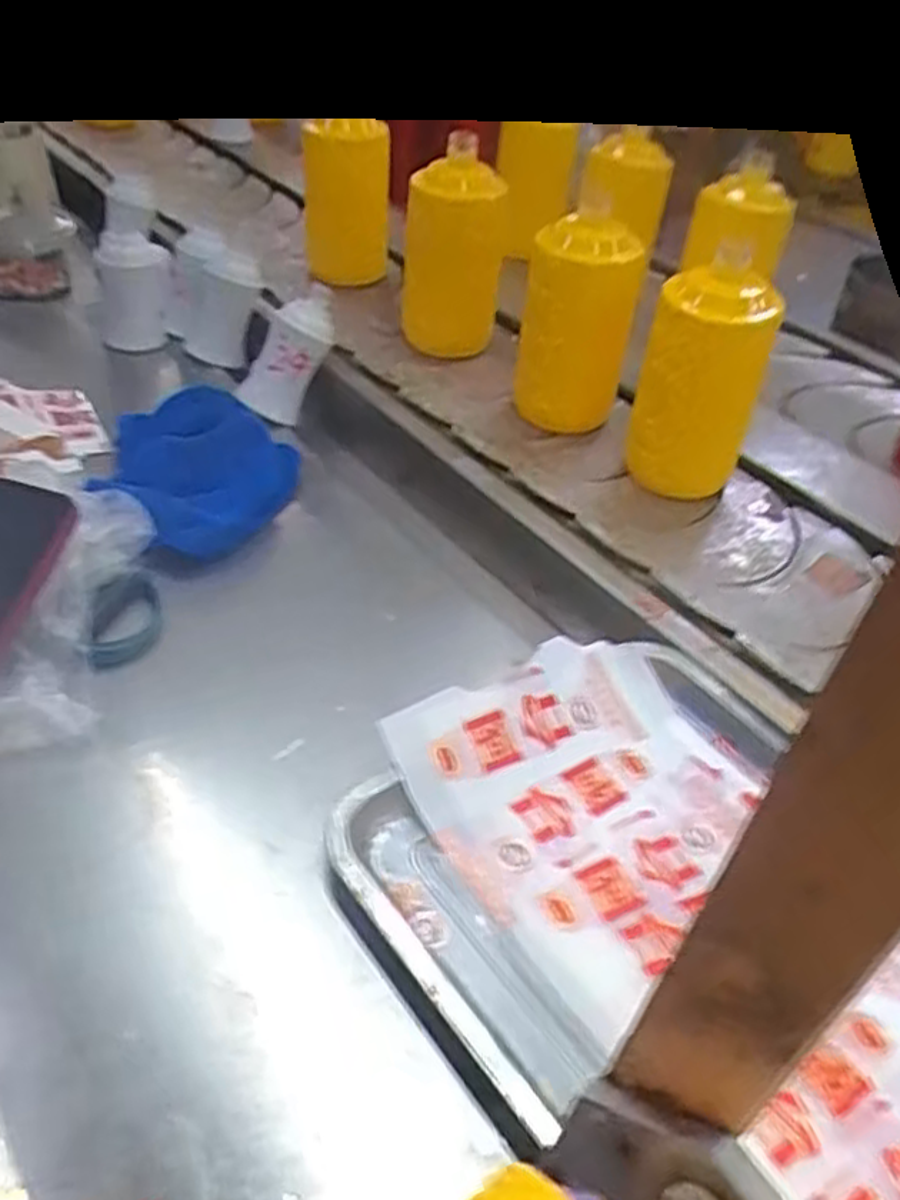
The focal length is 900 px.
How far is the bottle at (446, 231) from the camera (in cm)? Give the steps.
Edge pixels: (462, 131), (446, 359)
True size ≈ 23.0 cm
Apparent size = √((462 − 446)² + (359 − 131)²) = 229 px
Depth = focal length × true size / apparent size = 900 × 23.0 / 229 = 90.4 cm
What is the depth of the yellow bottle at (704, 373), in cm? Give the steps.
Edge pixels: (740, 246), (660, 497)
True size ≈ 20.5 cm
Apparent size = √((740 − 660)² + (497 − 246)²) = 263 px
Depth = focal length × true size / apparent size = 900 × 20.5 / 263 = 70.2 cm
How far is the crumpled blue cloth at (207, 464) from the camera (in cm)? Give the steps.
Edge pixels: (124, 415), (254, 537)
True size ≈ 13.1 cm
Apparent size = √((254 − 124)² + (537 − 415)²) = 178 px
Depth = focal length × true size / apparent size = 900 × 13.1 / 178 = 66.2 cm
